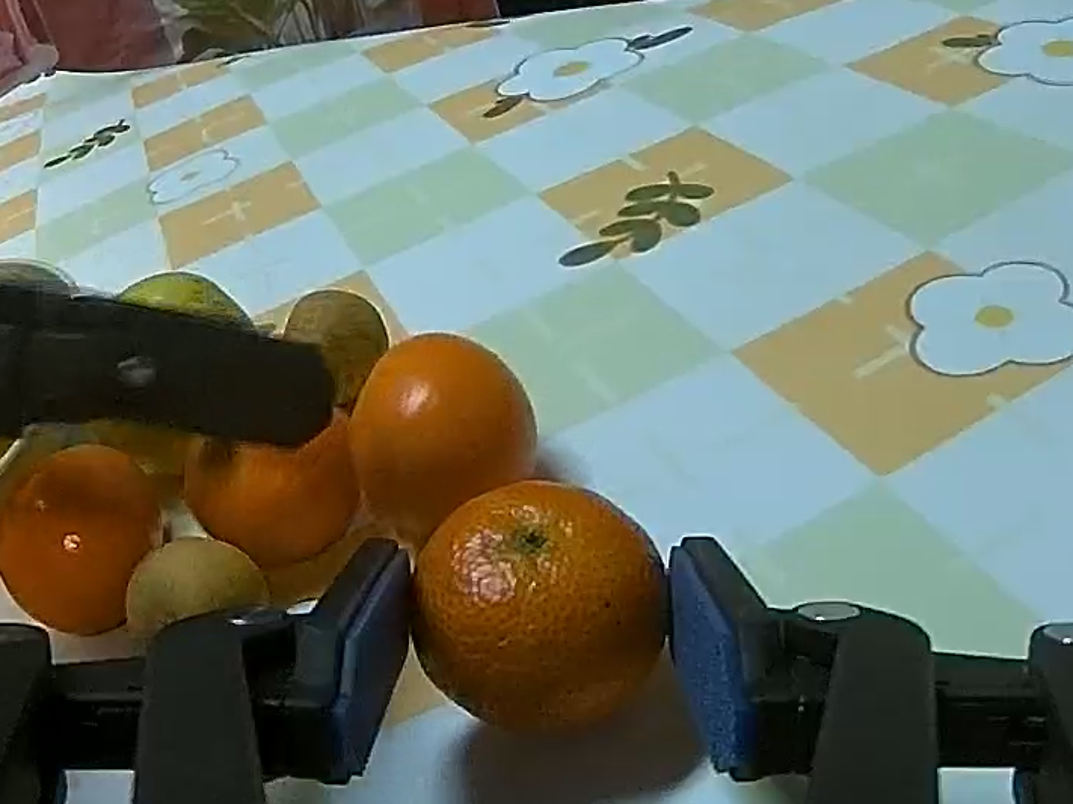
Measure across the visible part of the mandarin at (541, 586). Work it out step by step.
Physical size ≈ 3.4 cm
Opposite edges: (541, 480), (541, 733)
Size in the image = 733 - 480 = 253 px
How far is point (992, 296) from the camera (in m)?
0.230
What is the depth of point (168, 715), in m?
0.080
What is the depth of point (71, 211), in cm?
44.6
